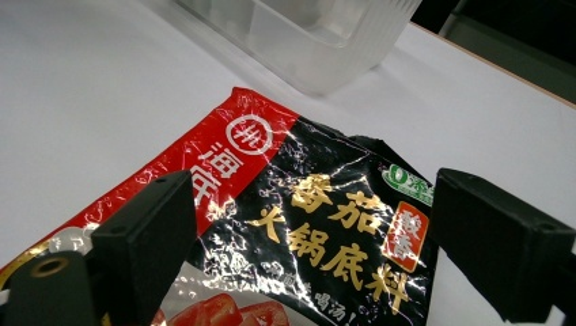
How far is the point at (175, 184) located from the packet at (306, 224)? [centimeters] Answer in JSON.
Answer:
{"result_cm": 7.5}
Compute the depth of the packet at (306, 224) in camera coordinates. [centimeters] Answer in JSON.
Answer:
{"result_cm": 14.0}
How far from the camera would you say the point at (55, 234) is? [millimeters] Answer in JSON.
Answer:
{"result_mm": 106}
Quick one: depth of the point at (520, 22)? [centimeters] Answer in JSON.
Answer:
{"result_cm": 151.8}
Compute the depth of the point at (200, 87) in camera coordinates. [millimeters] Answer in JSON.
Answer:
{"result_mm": 229}
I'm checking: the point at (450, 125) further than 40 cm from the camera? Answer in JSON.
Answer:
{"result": false}
